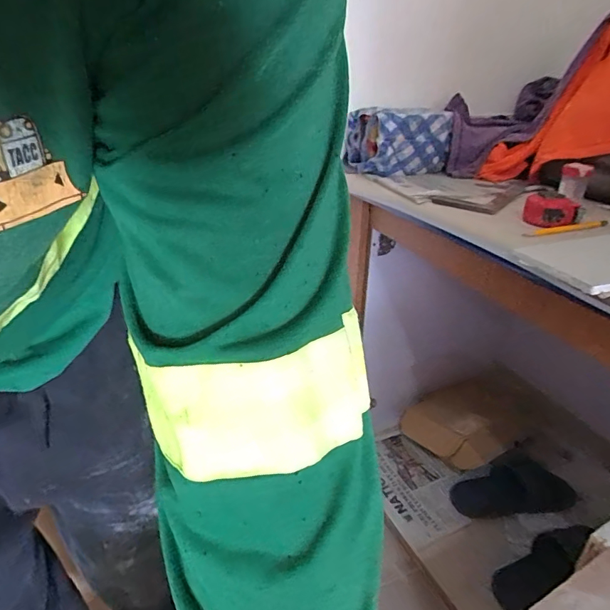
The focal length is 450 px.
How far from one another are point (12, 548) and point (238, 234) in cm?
61.6

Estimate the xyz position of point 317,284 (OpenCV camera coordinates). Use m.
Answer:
(0.005, -0.008, 0.178)

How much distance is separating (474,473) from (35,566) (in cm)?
90.3

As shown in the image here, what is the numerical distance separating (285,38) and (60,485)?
47.9cm

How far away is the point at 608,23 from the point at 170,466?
1037 mm

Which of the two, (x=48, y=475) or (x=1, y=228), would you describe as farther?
(x=48, y=475)

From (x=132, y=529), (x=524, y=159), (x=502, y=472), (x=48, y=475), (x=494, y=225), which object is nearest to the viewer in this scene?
(x=48, y=475)

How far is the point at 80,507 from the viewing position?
0.484m

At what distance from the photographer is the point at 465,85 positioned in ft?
3.224

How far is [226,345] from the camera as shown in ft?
0.523

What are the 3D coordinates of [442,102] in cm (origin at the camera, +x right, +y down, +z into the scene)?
(31.4, -46.4, 102.0)

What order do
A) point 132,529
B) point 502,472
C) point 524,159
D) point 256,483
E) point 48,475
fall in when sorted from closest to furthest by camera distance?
1. point 256,483
2. point 48,475
3. point 132,529
4. point 524,159
5. point 502,472

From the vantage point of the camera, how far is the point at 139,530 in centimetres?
52.1

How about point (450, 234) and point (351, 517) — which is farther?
point (450, 234)

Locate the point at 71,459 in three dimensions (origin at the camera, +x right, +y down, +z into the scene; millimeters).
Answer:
(-236, 156, 454)

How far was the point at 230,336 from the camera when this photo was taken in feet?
0.524

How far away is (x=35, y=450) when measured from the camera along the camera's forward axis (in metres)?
0.446

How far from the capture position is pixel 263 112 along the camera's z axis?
0.510ft

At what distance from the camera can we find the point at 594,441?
3.556ft

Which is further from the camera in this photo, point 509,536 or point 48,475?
point 509,536

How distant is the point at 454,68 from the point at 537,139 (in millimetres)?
258

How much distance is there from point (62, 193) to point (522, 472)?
1.122 m

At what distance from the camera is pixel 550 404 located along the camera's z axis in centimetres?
120.1
